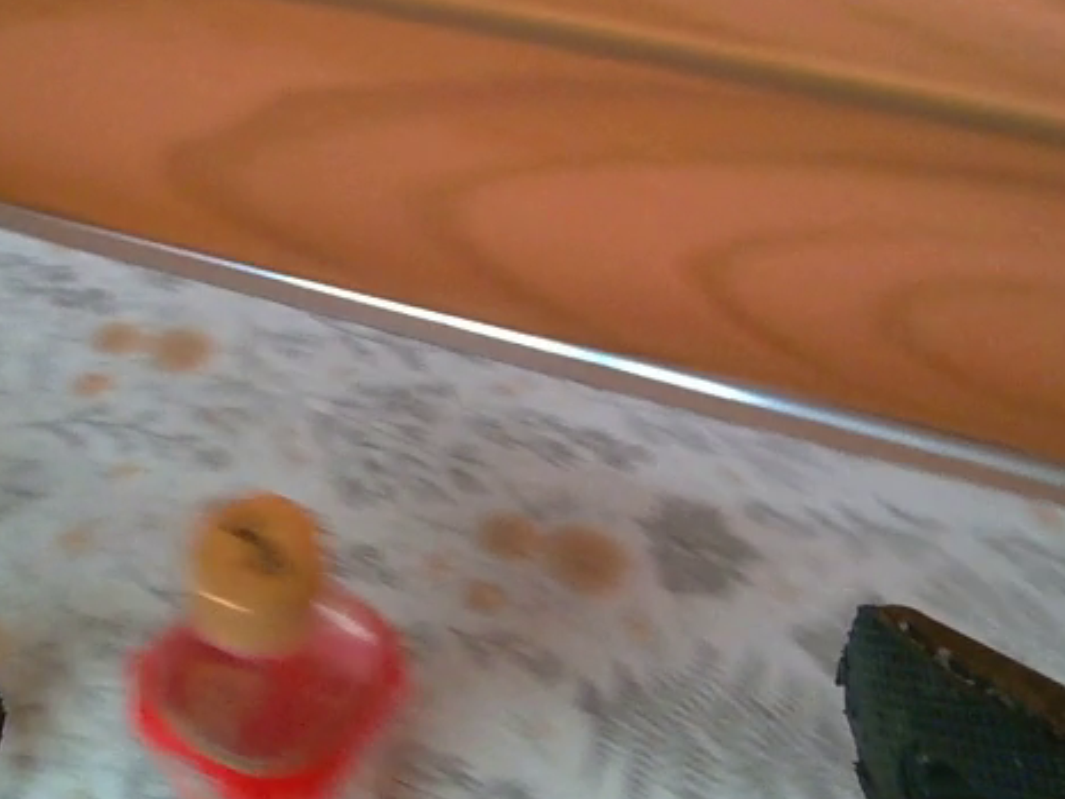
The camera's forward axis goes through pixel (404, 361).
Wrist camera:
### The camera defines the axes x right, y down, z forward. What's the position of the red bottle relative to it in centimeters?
(-3.1, 7.8, 20.3)

